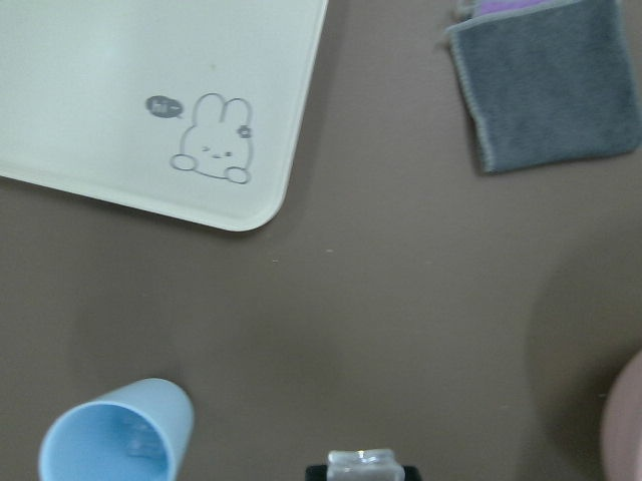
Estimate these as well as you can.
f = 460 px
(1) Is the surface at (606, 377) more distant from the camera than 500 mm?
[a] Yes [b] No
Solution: [b]
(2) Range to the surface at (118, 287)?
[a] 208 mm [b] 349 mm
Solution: [b]
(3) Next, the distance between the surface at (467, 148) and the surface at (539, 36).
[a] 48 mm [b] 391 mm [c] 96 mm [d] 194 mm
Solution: [c]
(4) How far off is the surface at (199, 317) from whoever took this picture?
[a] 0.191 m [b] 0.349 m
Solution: [b]
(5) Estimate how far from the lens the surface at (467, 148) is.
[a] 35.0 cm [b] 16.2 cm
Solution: [a]
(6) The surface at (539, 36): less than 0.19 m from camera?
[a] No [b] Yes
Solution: [a]
